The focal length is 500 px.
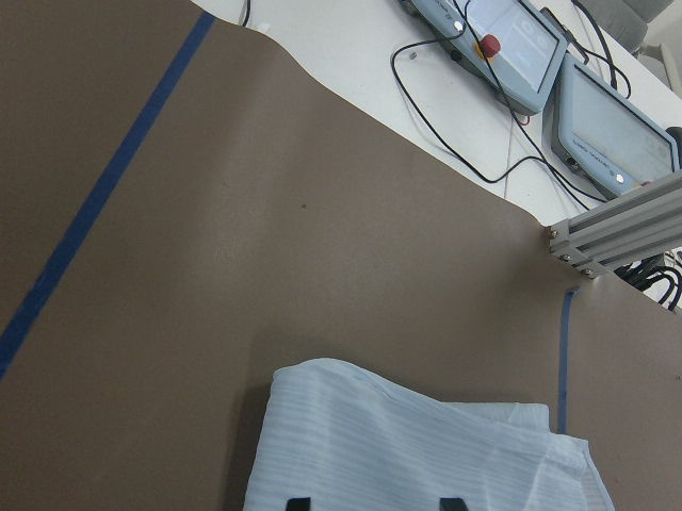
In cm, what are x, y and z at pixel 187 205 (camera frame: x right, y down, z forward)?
(-9.9, -3.4, 31.8)

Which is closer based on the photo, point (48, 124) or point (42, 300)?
point (42, 300)

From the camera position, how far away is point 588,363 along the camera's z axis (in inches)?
18.40

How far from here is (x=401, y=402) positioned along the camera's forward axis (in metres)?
0.350

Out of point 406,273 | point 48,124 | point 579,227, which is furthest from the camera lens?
point 579,227

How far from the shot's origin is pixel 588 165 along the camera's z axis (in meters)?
0.740

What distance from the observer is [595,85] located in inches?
32.95

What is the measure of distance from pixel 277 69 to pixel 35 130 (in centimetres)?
18.2

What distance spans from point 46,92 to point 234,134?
11.7 centimetres

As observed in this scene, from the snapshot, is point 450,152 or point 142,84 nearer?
point 142,84

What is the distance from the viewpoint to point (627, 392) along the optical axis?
48.3 centimetres

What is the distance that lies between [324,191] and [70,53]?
18.9cm

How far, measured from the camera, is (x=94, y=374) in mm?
261

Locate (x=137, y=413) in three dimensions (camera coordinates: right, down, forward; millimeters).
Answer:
(-109, 83, 265)

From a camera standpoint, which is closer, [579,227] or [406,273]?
[406,273]

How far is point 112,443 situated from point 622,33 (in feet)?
5.597

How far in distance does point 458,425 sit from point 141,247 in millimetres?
255

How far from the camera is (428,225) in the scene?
422 millimetres

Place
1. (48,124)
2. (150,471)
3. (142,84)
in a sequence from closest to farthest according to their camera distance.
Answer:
(150,471), (48,124), (142,84)

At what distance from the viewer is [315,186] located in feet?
1.233

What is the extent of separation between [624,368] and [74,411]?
1.590ft

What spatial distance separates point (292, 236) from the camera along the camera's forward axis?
350 millimetres

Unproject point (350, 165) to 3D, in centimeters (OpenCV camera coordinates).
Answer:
(0.7, -7.5, 40.0)
